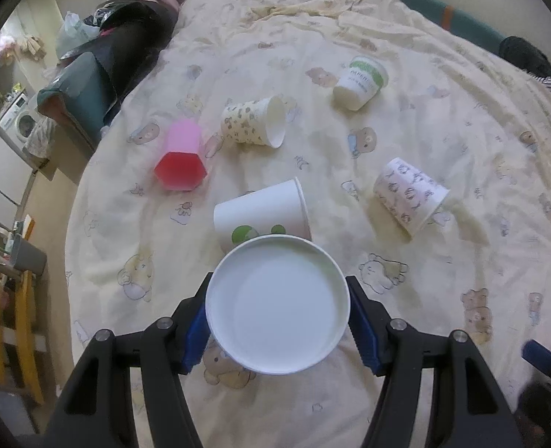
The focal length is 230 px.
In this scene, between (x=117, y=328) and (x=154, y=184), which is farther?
(x=154, y=184)

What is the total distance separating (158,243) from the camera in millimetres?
246

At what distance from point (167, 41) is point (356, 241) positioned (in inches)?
39.29

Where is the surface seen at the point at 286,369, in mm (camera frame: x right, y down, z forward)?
(4, 62, 83)

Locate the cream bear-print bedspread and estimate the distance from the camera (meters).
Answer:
(426, 280), 0.200 meters

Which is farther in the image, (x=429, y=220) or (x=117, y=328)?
(x=429, y=220)

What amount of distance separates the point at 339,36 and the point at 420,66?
0.880ft

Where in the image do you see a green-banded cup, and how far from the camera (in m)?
[361, 82], 0.270 m

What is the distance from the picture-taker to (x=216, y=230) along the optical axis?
0.638 feet

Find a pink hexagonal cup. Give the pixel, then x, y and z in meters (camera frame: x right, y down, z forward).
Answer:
(179,161), at (-0.111, -0.072, 0.240)

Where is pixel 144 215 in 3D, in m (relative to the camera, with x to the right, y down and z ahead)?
(-0.168, -0.010, 0.258)

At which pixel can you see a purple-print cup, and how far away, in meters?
(409, 195), 0.195 meters

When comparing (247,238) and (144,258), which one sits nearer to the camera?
(247,238)

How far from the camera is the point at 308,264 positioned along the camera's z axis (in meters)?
0.109

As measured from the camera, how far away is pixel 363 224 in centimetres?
23.7

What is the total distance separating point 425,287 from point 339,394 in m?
0.140

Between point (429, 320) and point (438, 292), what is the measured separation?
1.30 inches

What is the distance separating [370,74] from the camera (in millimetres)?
267

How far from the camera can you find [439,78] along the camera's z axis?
1.126ft

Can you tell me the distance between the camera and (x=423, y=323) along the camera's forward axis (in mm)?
181

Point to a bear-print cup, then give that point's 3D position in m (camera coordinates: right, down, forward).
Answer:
[254,122], at (-0.026, -0.120, 0.252)

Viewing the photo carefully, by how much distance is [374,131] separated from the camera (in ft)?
0.934
